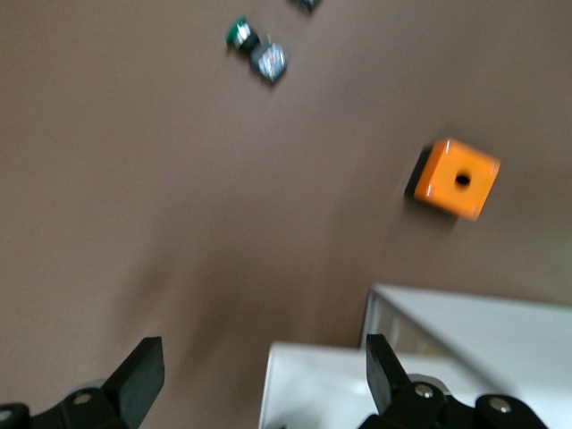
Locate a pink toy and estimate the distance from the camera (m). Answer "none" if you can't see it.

none

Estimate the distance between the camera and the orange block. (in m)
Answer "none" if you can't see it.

around 0.434 m

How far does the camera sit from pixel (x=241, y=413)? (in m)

around 0.498 m

